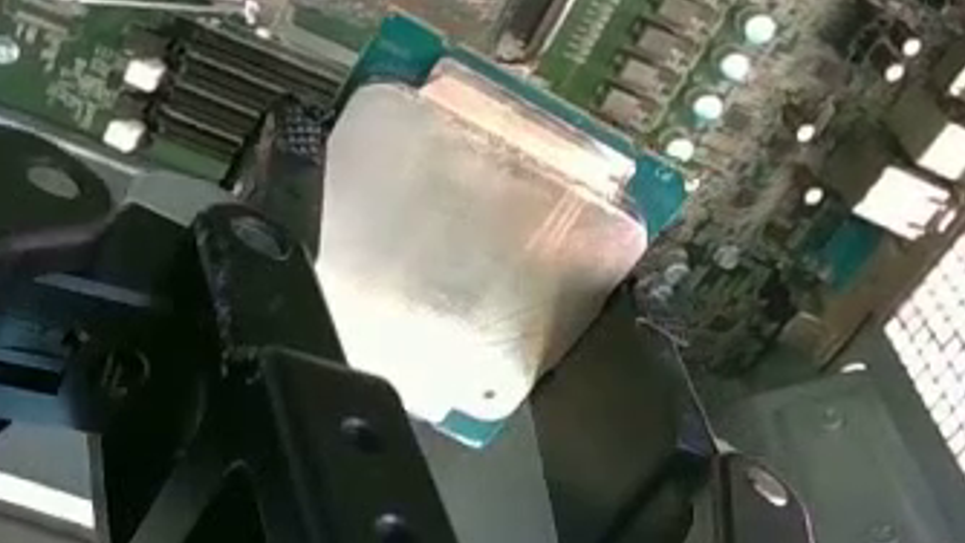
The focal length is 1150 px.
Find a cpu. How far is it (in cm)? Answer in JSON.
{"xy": [466, 249], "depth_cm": 14.6}
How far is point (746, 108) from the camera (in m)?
0.33
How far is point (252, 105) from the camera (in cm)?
33.4
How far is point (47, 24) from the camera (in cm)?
32.5
